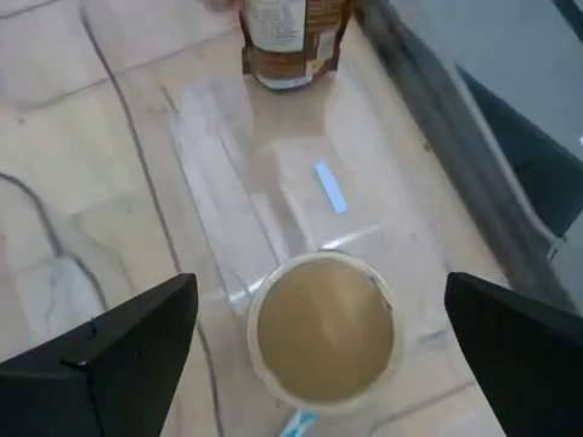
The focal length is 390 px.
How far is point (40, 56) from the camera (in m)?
0.296
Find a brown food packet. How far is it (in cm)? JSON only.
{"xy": [293, 28], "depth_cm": 23.6}
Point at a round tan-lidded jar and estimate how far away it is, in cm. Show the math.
Position in the image: (324, 331)
Opposite edges: (325, 251), (325, 413)
Size in the image = 413 - 251 = 162 px
Physical size ≈ 5.9 cm
Distance from the camera = focal length × physical size / size in the image = 390 × 5.9 / 162 = 14.2 cm
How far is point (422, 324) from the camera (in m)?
0.256
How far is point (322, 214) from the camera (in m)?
0.272
